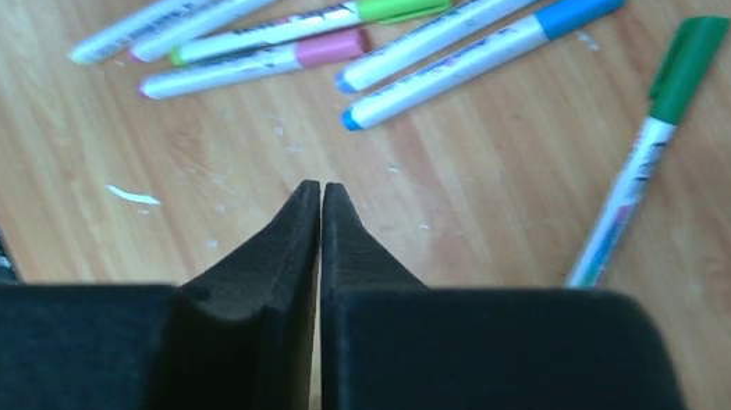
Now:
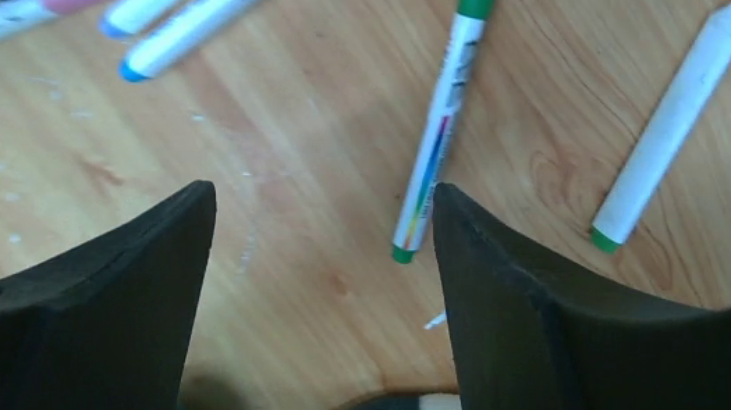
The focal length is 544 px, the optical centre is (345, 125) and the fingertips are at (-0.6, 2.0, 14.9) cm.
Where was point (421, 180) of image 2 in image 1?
[589, 262]
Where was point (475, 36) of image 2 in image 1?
[664, 139]
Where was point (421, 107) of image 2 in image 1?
[598, 195]
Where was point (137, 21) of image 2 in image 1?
[365, 81]
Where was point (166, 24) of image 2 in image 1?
[388, 87]
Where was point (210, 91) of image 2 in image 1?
[410, 148]
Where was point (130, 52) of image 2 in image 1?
[352, 105]
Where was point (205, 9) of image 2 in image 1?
[424, 80]
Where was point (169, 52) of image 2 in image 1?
[385, 110]
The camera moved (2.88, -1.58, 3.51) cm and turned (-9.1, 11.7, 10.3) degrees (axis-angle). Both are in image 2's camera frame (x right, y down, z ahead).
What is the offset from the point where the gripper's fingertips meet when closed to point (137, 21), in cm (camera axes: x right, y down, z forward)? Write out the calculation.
In image 1: (365, 81)
Lens distortion: small
Corrected for the turn = (365, 81) rotated by (9.1, -11.7, -10.3) degrees = (236, -2)
Disparity in x = 236 - 137 = 99 px
Pixels from centre = 236 - 345 = -109 px
Depth = (focal length * move right - pixels from centre * move ahead) / disparity = (544 * 2.88 - (-109) * 3.51) / 99 = (1566.72 - (-382.59)) / 99 = 1949.31 / 99 = 19.7 cm
Right of the camera = (x - centre x) * depth / focal length = (137 - 345) * 19.7 / 544 = -7.5 cm
Down from the camera = (y - centre y) * depth / focal length = (21 - 125) * 19.7 / 544 = -3.8 cm
From the fingertips = (right, down, depth) - fingertips = (-7.5, -3.8, 19.7) - (-0.6, 2.0, 14.9) = (-6.9, -5.8, 4.8) cm
Is that point where the fingertips would close? no
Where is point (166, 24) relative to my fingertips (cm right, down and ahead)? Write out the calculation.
In image 1: (388, 87)
Lens distortion: small
Corrected for the turn = (388, 87) rotated by (9.1, -11.7, -10.3) degrees = (261, 1)
Disparity in x = 261 - 166 = 95 px
Pixels from centre = 261 - 345 = -84 px
Depth = (focal length * move right - pixels from centre * move ahead) / disparity = (544 * 2.88 - (-84) * 3.51) / 95 = (1566.72 - (-294.84)) / 95 = 1861.56 / 95 = 19.6 cm
Right of the camera = (x - centre x) * depth / focal length = (166 - 345) * 19.6 / 544 = -6.4 cm
Down from the camera = (y - centre y) * depth / focal length = (24 - 125) * 19.6 / 544 = -3.6 cm
From the fingertips = (right, down, depth) - fingertips = (-6.4, -3.6, 19.6) - (-0.6, 2.0, 14.9) = (-5.8, -5.6, 4.7) cm
Is that point where the fingertips would close? no
